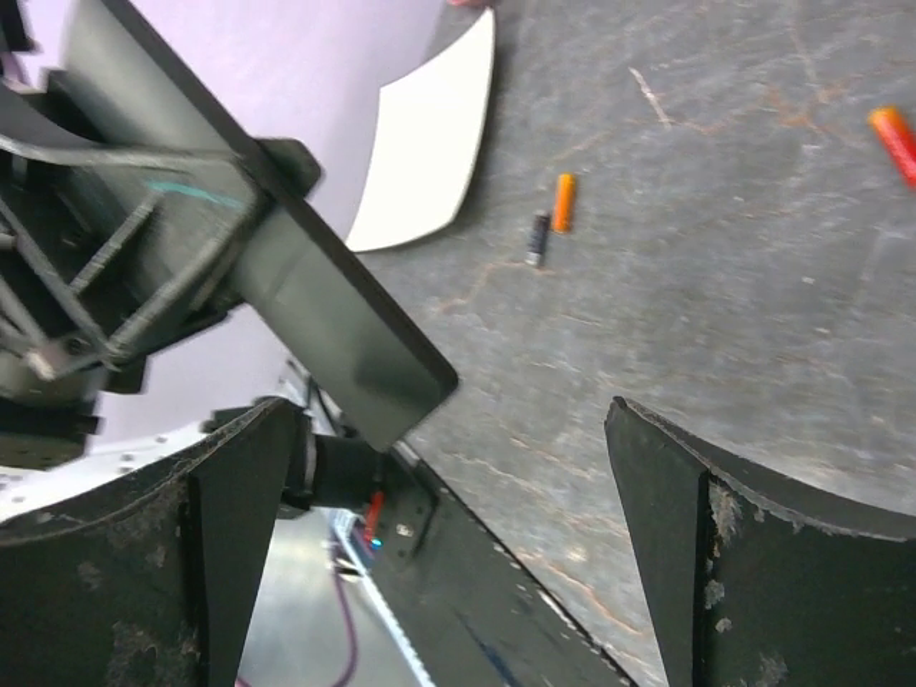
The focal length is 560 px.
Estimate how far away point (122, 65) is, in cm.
15.2
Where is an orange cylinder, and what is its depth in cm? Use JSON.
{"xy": [566, 201], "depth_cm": 39.8}
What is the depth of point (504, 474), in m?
0.394
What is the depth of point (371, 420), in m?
0.159
